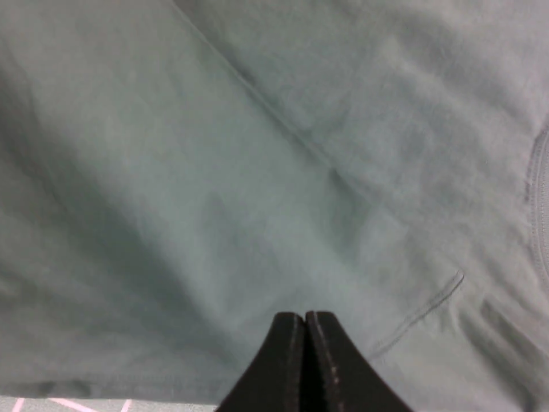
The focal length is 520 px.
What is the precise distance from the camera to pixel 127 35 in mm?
268

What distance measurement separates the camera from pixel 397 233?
10.93 inches

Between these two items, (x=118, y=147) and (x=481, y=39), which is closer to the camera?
(x=118, y=147)

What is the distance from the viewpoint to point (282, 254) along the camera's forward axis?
268 mm

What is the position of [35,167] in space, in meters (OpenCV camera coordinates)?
(-0.116, -0.018, 0.258)

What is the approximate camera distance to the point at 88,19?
26.7 centimetres

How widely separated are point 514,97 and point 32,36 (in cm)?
25.6

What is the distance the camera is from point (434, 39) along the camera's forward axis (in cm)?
28.7

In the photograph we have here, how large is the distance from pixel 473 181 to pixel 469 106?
0.137 ft

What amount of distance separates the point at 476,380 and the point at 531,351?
0.04 metres

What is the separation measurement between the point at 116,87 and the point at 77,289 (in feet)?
0.33

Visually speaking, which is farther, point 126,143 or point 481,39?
point 481,39

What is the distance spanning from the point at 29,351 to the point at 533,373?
259 millimetres

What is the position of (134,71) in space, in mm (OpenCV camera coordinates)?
(-71, -68, 267)

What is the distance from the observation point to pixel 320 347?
0.311 feet

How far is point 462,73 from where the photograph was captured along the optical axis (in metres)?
0.29

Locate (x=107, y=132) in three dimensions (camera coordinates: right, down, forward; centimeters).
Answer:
(-8.3, -3.7, 26.2)

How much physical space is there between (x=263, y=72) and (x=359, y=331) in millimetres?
145

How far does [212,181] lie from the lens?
26.7cm

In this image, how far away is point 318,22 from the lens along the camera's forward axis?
0.920ft
